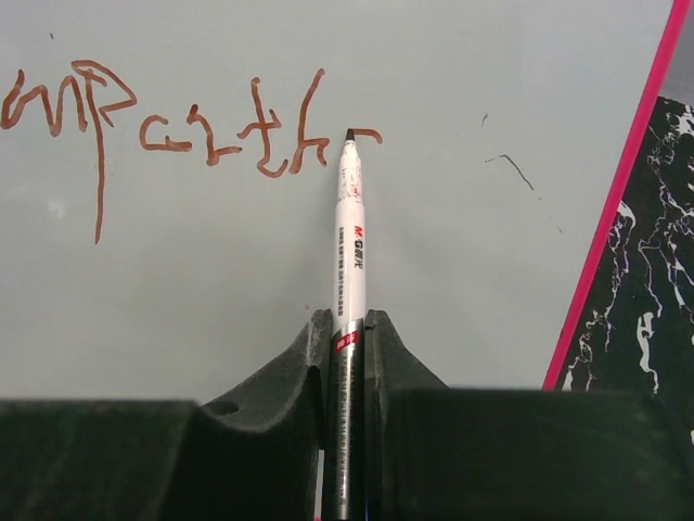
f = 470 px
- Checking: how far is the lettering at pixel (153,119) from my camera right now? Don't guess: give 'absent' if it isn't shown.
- 6.9 inches
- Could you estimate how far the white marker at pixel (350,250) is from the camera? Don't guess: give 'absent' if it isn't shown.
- 5.7 inches
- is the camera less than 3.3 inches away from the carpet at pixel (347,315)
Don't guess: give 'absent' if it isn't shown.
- absent
